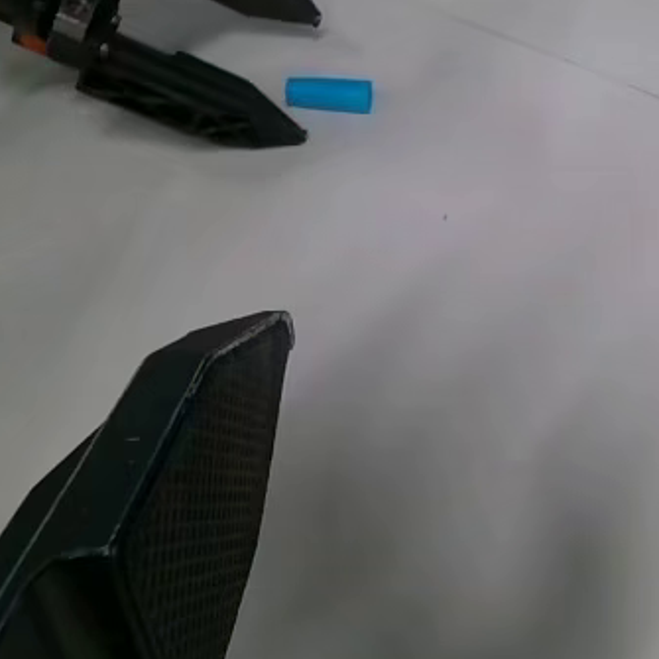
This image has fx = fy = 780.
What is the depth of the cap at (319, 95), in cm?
30.8
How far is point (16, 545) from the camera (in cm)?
5.9
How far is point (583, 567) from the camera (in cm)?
19.0
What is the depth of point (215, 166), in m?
0.288
